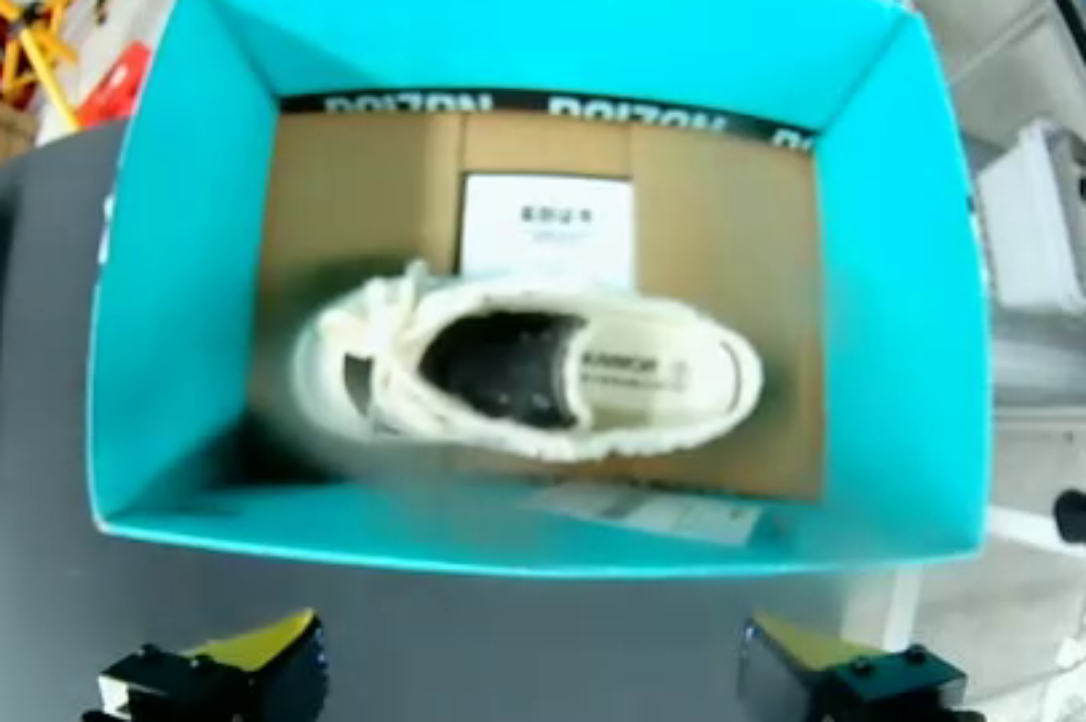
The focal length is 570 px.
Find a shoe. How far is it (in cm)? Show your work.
Pixel: (547, 370)
Endpoints: (517, 452), (537, 282)
Size in pixels = √((537 - 517)² + (452 - 282)²) = 171 px
True size ≈ 8.7 cm
Depth = focal length × true size / size in pixels = 570 × 8.7 / 171 = 29.0 cm
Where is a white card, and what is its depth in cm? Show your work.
Pixel: (528, 223)
Endpoints: (464, 225), (632, 235)
Size in pixels = √((632 - 464)² + (235 - 225)²) = 168 px
True size ≈ 10.8 cm
Depth = focal length × true size / size in pixels = 570 × 10.8 / 168 = 36.6 cm
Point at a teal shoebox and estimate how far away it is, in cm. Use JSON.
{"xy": [279, 33], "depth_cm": 25.1}
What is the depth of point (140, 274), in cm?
21.6
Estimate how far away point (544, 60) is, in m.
0.286
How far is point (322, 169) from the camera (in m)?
0.342
